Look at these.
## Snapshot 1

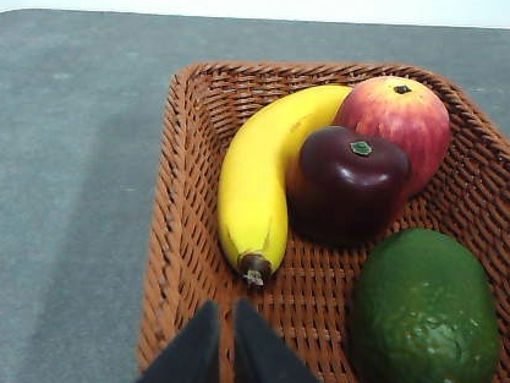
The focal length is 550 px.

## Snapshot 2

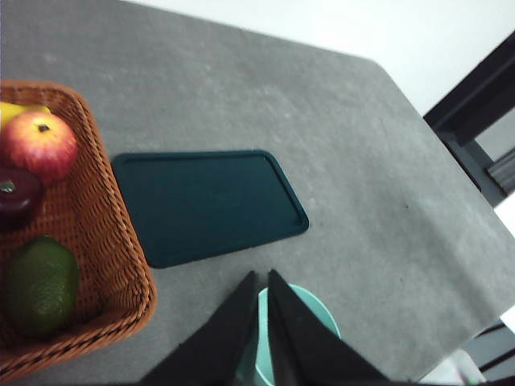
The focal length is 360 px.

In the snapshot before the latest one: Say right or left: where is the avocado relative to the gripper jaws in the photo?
right
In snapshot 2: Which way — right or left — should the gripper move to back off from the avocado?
right
